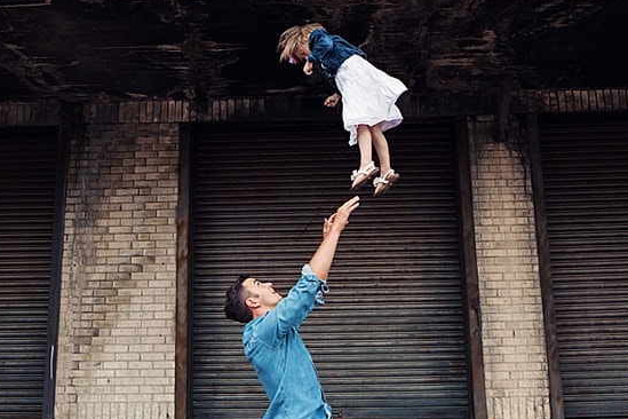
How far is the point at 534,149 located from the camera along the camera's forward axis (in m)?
8.10

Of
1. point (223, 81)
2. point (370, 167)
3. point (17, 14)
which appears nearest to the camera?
point (370, 167)

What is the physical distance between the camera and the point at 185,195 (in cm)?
798

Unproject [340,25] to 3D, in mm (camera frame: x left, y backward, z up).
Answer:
(-223, -6455, 1555)

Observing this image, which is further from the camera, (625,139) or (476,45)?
(625,139)

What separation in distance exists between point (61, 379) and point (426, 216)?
4066mm

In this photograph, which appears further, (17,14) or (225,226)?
(225,226)

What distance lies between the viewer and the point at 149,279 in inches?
305

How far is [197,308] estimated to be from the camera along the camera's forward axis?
26.3 feet

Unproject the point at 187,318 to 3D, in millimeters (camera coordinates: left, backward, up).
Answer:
(1273, -7698, -1092)

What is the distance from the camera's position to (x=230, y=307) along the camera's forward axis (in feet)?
14.0

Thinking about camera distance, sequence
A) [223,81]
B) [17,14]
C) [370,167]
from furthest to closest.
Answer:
[223,81] → [17,14] → [370,167]

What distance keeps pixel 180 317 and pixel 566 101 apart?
4630 mm

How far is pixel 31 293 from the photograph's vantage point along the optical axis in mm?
8049

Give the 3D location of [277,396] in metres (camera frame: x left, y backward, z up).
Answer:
(0.19, -3.99, -0.96)

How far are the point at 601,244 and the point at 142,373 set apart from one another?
488cm

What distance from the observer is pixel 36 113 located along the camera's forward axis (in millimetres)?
8212

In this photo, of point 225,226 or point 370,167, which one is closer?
point 370,167

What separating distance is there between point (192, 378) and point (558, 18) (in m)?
4.86

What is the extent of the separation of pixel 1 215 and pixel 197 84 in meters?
2.64

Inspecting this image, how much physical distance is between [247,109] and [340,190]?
1.33 meters

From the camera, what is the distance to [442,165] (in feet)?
27.2

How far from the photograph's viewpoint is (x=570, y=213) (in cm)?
820
